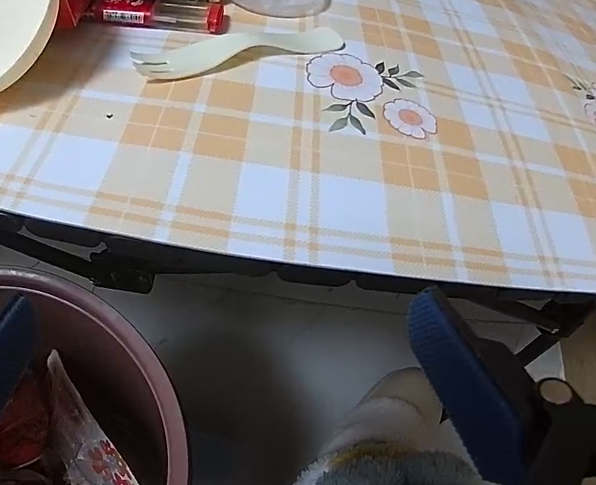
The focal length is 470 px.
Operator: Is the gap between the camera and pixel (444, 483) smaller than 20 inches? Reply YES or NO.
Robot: YES
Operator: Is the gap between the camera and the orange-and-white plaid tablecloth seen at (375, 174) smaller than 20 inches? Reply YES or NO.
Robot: YES
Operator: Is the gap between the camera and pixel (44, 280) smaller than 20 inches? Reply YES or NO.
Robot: YES
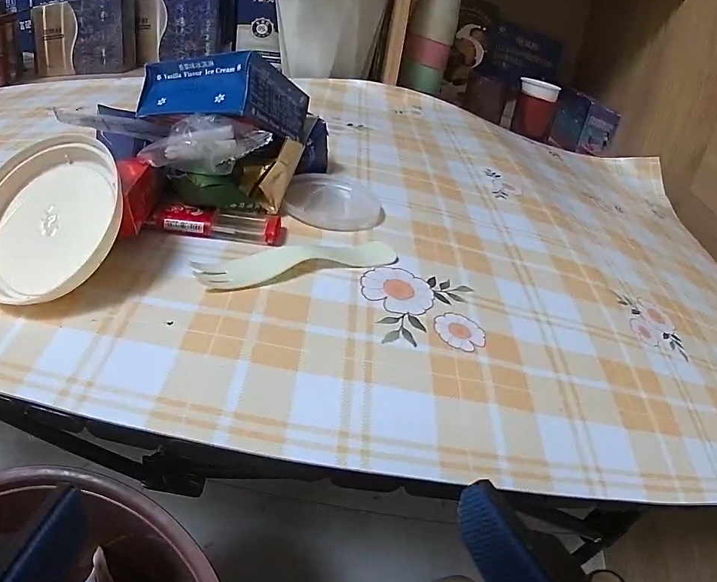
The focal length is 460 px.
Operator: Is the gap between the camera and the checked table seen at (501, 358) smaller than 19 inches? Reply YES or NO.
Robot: YES
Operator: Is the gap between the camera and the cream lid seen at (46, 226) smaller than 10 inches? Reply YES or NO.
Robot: YES
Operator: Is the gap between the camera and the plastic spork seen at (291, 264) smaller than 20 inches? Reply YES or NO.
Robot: YES
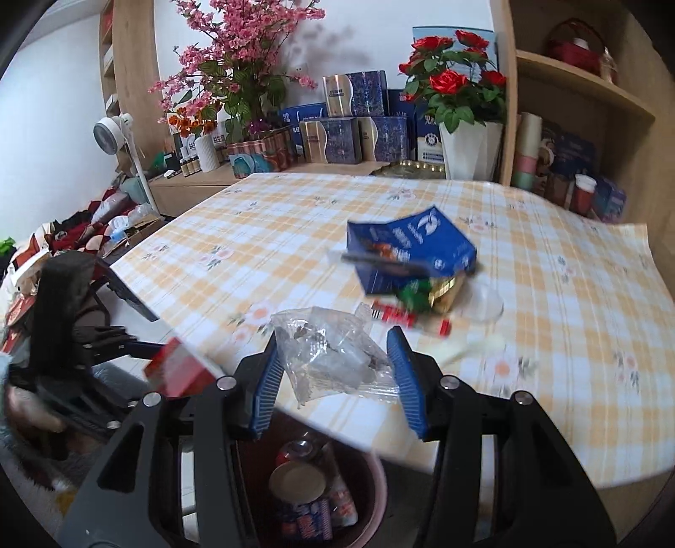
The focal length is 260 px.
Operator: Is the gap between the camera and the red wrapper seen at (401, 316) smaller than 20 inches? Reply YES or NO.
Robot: YES
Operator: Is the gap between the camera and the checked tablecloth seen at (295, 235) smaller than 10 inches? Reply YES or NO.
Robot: NO
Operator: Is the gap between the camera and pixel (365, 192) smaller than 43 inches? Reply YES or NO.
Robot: YES
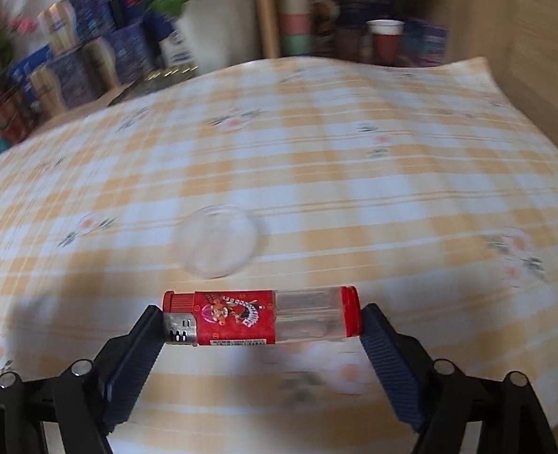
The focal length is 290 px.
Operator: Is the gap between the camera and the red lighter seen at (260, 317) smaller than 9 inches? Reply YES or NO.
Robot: YES
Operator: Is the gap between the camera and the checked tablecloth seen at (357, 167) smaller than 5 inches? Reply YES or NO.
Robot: NO
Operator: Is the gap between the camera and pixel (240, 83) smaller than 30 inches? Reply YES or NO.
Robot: YES
